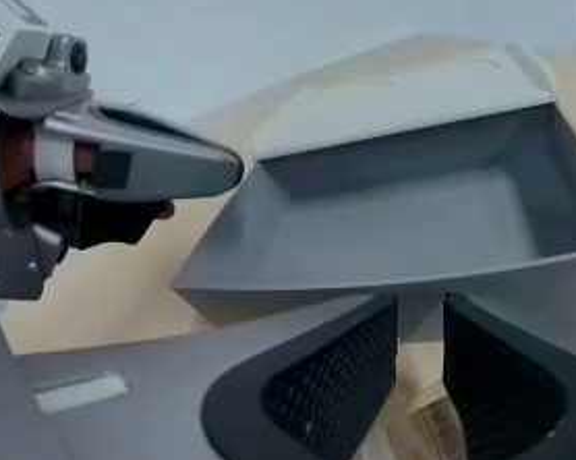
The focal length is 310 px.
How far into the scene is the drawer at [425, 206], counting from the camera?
21.1cm
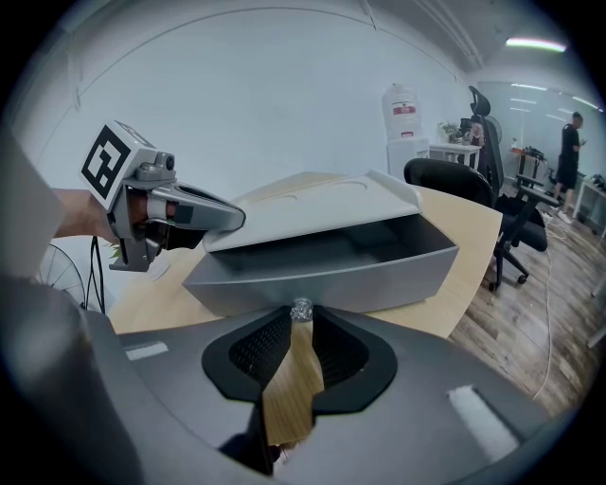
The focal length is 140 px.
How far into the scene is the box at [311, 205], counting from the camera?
17.1cm
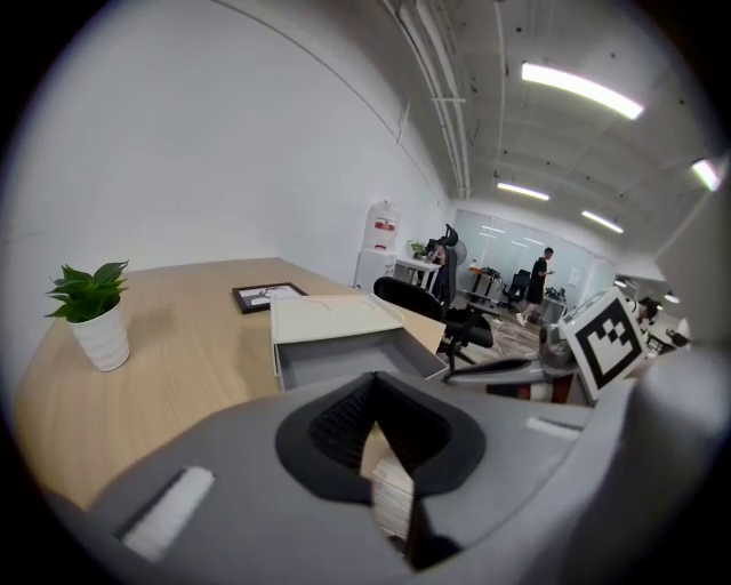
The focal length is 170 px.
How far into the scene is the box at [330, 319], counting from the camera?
29.7cm
